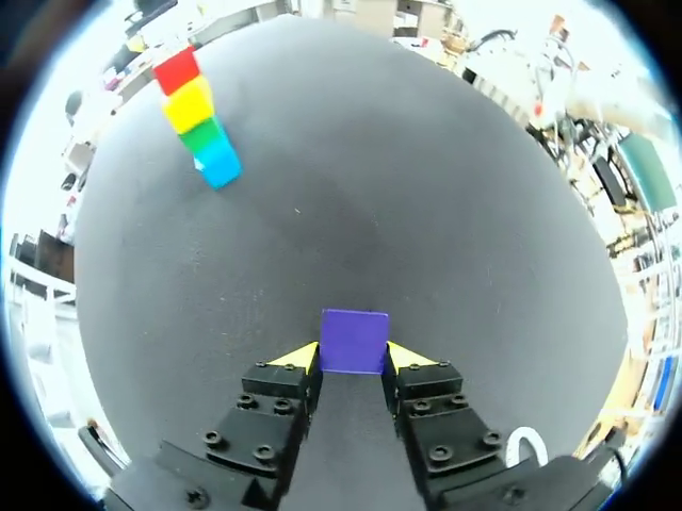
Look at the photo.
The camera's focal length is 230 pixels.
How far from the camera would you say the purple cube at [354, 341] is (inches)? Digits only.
3.7

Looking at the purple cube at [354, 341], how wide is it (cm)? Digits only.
3.0

